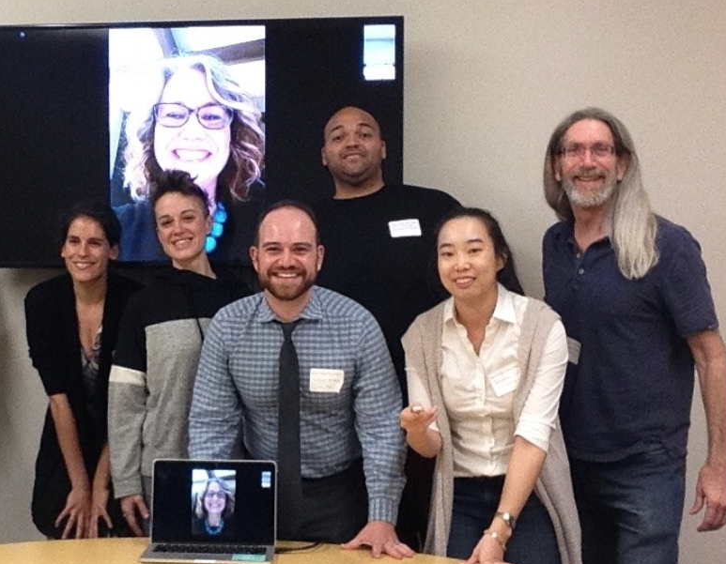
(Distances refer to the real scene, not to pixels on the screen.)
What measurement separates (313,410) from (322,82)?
1318mm

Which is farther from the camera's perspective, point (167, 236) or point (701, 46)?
point (701, 46)

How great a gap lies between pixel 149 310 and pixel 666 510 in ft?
5.02

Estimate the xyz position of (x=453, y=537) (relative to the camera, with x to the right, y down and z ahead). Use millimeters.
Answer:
(236, 668, 2170)

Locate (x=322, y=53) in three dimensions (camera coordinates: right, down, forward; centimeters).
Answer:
(-14, -82, 297)

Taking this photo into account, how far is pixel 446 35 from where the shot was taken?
121 inches

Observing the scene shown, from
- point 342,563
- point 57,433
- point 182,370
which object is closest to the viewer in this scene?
point 342,563

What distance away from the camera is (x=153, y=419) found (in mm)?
2354

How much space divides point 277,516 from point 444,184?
4.88 ft

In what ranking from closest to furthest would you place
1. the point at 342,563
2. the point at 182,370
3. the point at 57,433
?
the point at 342,563
the point at 182,370
the point at 57,433

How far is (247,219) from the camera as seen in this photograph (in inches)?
119

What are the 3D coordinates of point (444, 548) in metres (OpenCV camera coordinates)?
(0.21, 0.67, 2.10)

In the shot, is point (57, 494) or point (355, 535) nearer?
point (355, 535)

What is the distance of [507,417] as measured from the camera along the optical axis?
7.01 ft

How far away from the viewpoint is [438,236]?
7.30 feet

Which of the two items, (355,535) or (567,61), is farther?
(567,61)

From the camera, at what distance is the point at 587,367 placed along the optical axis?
2267mm

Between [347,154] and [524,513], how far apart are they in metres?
1.35

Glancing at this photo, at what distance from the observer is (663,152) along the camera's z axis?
3.02m

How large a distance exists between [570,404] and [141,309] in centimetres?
125

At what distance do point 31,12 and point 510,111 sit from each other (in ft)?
6.25

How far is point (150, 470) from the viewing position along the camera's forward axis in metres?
2.38

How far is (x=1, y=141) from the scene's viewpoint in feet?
10.3
